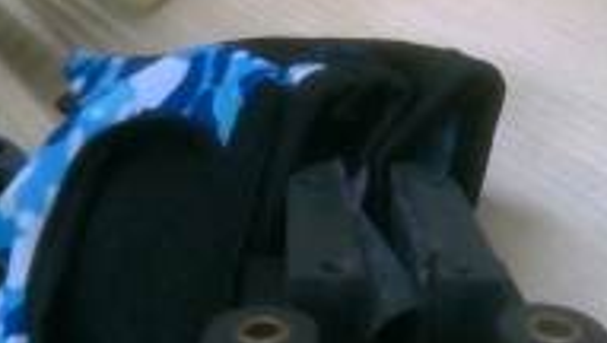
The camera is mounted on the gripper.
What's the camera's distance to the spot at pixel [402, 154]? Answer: about 10.5 cm
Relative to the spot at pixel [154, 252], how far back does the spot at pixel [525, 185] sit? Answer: about 2.0 cm
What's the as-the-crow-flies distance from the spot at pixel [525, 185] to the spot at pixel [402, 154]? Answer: about 4.2 cm
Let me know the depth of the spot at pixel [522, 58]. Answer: about 14.8 cm
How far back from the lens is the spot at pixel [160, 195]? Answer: about 12.1 cm
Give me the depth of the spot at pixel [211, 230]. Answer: about 11.1 cm
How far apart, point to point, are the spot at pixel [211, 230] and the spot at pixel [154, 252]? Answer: about 1.2 cm
